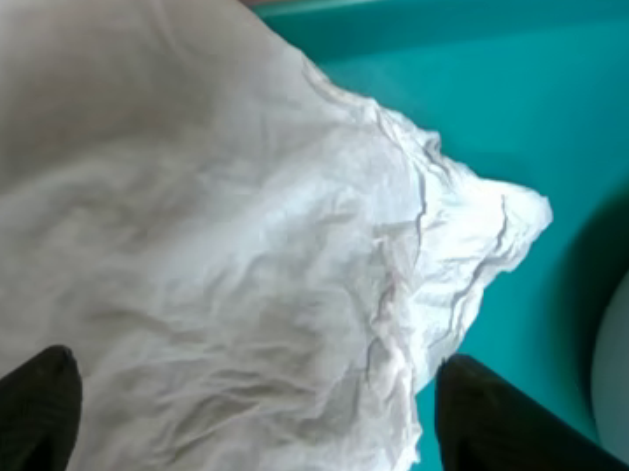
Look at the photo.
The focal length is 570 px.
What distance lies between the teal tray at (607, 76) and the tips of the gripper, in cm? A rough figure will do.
12 cm from the fingertips.
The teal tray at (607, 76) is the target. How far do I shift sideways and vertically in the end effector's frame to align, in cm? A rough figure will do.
Move 9 cm right and 3 cm up.
